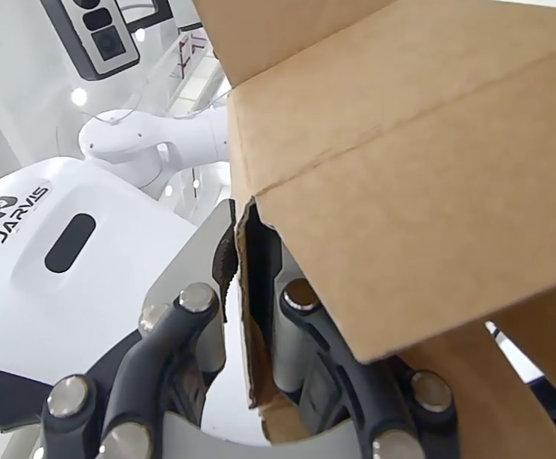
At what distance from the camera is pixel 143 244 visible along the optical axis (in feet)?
1.242

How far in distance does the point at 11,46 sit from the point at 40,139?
94.2 cm

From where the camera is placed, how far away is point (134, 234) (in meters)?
0.382

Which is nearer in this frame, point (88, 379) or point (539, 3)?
point (88, 379)

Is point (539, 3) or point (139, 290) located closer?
point (139, 290)

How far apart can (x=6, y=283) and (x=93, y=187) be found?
0.431 ft

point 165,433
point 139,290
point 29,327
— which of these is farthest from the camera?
point 139,290

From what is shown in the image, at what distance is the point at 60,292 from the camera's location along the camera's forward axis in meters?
0.314

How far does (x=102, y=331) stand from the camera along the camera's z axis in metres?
0.317

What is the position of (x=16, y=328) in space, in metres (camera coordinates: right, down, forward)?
(-0.217, 0.082, 0.291)

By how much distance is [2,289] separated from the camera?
294 mm

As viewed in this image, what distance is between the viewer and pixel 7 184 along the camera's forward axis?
1.177 ft

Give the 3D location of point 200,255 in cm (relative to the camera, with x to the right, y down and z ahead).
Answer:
(-2.4, 0.8, 10.7)

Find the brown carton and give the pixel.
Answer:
(481,163)

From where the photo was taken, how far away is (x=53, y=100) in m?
3.750

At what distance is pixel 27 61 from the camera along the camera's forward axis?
3321mm

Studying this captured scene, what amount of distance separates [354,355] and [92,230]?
0.357 meters

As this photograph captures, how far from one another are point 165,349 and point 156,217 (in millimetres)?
359
